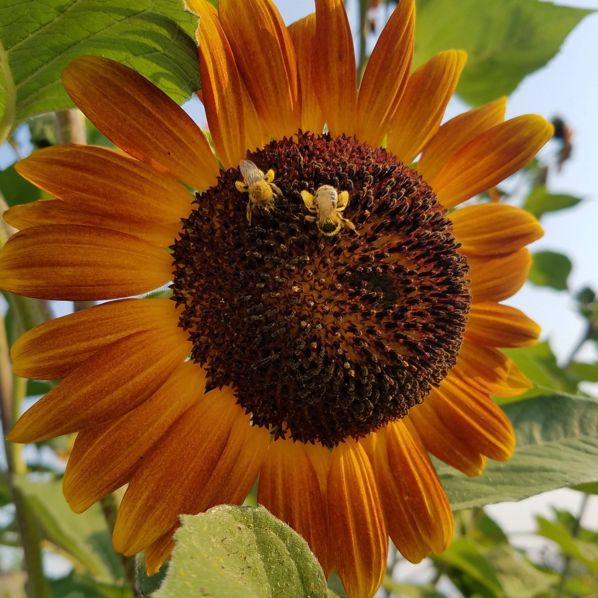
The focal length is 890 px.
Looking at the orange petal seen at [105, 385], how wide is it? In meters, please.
About 0.016 m.

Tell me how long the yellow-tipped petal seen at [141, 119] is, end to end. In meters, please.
around 0.045 m

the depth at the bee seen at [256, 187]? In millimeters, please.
About 221 mm from the camera.

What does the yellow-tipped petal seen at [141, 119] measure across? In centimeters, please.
1.7 cm

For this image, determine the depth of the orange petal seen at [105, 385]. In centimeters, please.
I'd estimate 21.5 cm.

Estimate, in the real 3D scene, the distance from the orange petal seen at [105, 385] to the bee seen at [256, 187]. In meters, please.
About 0.061 m.

